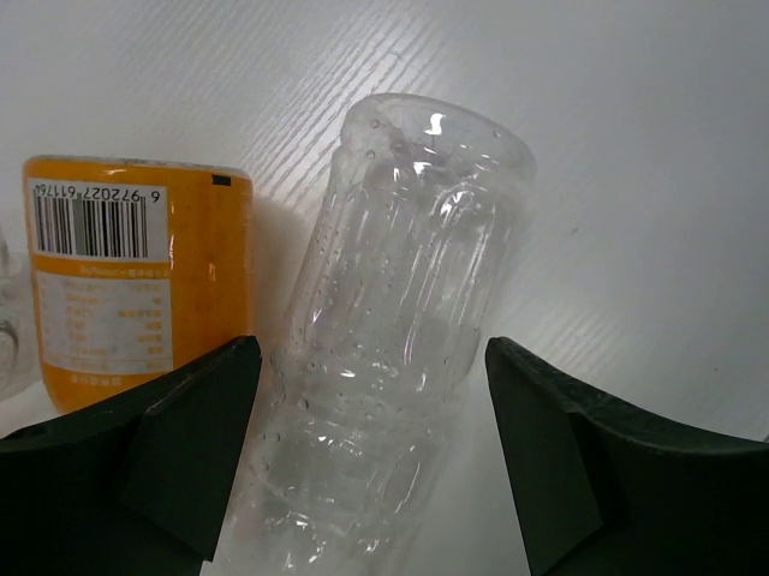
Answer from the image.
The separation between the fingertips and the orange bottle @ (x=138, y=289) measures 2.7 inches.
